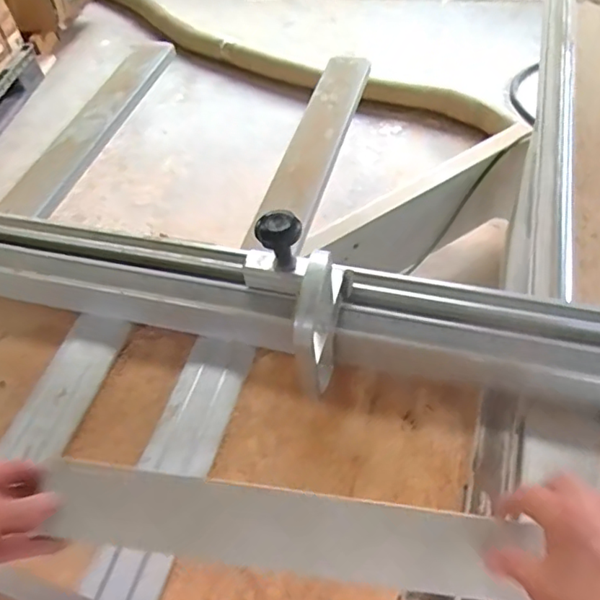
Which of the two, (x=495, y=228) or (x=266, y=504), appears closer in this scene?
(x=266, y=504)

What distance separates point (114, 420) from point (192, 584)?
0.695 ft

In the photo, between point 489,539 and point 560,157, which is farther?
point 560,157

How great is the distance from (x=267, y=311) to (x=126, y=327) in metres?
0.203

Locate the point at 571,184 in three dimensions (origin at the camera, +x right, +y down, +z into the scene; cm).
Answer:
(46.4, -19.8, 97.3)

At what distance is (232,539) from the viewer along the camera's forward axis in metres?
0.470

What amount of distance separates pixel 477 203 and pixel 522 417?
1.314 meters

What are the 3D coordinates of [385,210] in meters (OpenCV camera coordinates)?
(0.239, -0.249, 1.592)

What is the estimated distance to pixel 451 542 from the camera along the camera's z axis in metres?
0.454

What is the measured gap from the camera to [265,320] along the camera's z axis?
664mm

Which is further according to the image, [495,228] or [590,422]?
[495,228]

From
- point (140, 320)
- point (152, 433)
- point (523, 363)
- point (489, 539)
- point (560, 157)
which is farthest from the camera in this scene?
point (560, 157)

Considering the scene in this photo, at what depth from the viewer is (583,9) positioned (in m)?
1.412

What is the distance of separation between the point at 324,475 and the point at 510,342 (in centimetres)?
23.9

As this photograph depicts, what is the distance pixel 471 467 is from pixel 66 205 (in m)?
2.119

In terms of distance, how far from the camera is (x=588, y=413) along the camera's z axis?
60.6 cm

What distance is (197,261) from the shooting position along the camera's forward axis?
27.54 inches

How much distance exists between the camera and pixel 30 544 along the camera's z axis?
446 millimetres

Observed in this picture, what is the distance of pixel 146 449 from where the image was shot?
62.5cm

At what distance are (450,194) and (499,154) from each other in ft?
0.652

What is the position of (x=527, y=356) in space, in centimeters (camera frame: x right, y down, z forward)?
(23.3, 5.8, 58.4)

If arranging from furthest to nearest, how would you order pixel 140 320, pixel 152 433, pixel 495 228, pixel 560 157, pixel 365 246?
pixel 495 228
pixel 365 246
pixel 560 157
pixel 140 320
pixel 152 433

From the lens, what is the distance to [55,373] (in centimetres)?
70.3
